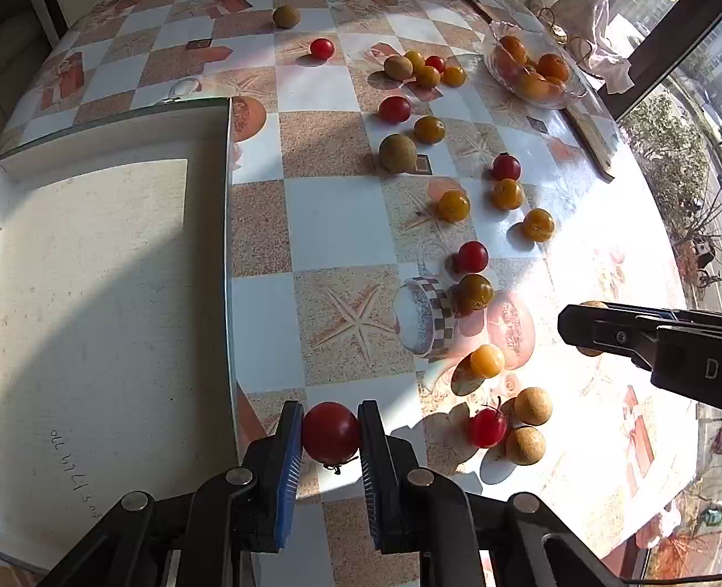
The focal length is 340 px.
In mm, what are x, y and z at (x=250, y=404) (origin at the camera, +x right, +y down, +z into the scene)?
(-59, 59, 172)

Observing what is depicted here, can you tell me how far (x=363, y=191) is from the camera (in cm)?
22.4

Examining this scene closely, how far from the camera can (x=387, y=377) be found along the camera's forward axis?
19.1 cm

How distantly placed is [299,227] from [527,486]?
0.229 metres

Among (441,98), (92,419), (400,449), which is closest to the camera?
(400,449)

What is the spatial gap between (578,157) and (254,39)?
351mm

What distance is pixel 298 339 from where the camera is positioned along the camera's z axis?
18.7 cm

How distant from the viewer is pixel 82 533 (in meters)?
0.117

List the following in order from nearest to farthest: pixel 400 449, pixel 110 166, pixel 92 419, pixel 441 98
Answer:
pixel 400 449, pixel 92 419, pixel 110 166, pixel 441 98

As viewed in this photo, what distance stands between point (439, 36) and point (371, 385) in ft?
1.274

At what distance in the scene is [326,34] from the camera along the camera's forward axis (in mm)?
279

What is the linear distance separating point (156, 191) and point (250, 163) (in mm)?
67

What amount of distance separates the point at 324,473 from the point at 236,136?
230 millimetres

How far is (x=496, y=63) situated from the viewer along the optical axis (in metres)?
0.280

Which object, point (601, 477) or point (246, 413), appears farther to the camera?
point (601, 477)

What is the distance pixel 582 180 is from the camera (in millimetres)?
288

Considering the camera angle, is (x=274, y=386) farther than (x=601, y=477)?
No

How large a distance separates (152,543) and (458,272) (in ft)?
0.702

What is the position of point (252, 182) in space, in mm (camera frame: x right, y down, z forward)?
(-70, -74, 211)

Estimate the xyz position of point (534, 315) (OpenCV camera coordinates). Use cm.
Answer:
(12.5, 1.3, 22.5)

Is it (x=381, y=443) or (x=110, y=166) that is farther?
(x=110, y=166)

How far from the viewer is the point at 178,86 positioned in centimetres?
22.8

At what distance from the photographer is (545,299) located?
231 mm
